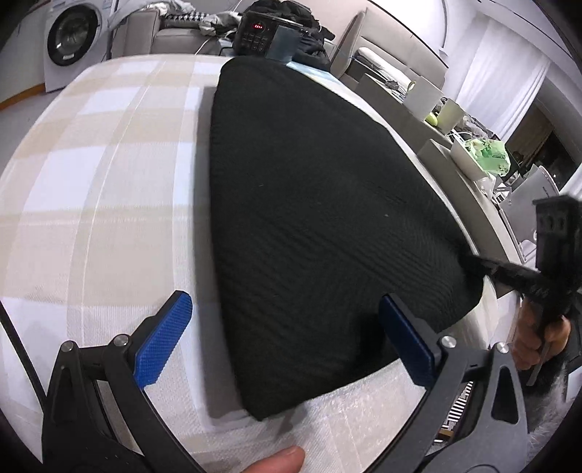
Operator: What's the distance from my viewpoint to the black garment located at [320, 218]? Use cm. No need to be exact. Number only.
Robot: 15
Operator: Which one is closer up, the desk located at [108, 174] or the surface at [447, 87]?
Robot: desk located at [108, 174]
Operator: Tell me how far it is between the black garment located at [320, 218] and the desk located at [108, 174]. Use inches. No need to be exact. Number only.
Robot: 7
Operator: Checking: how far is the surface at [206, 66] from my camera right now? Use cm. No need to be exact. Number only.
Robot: 33
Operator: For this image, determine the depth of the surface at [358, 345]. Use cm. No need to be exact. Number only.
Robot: 10
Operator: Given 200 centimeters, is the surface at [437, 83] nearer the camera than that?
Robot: no
